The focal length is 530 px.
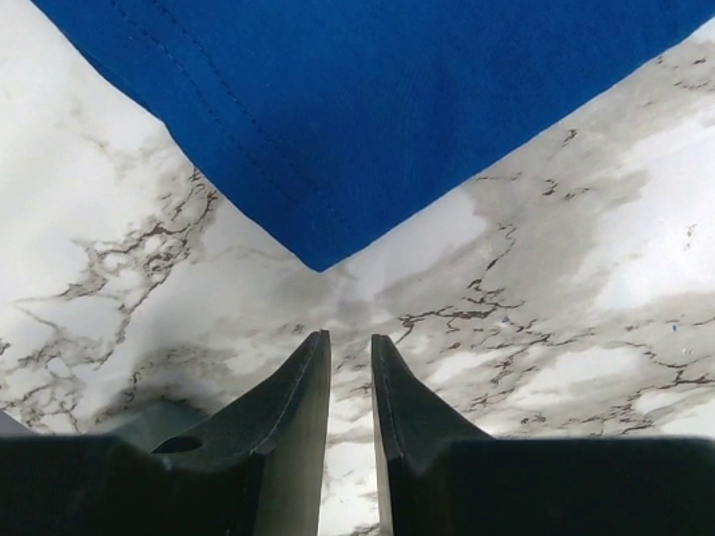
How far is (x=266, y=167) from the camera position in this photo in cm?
13.4

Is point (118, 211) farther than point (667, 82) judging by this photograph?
Yes

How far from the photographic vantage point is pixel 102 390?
0.677 feet

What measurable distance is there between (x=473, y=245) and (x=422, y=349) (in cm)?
4.2

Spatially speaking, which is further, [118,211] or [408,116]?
[118,211]

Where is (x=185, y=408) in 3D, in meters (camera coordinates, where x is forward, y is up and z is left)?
(0.204, -0.055, 0.067)

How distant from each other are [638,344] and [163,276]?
14.8 centimetres

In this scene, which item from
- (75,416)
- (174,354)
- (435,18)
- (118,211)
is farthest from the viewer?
(75,416)

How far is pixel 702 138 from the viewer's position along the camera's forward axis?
0.119 metres

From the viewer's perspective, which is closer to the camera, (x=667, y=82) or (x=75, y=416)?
(x=667, y=82)

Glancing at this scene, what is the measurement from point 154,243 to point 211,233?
0.066 feet

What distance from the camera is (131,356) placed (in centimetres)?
19.2

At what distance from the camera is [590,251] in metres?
0.139

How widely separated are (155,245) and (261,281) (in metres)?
0.034

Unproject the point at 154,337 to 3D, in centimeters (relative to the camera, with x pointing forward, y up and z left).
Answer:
(18.4, -2.4, 7.1)

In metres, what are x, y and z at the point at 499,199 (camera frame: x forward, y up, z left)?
(0.135, 0.018, -0.037)

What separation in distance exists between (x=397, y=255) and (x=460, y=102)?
0.048 m

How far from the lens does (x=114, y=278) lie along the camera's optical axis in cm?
17.2

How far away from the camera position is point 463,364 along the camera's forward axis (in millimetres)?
169

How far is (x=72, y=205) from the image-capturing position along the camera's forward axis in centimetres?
15.8

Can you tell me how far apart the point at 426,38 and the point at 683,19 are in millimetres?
51

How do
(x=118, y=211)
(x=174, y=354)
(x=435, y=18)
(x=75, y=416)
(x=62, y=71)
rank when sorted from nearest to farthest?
(x=435, y=18), (x=62, y=71), (x=118, y=211), (x=174, y=354), (x=75, y=416)

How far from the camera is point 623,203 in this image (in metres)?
0.130
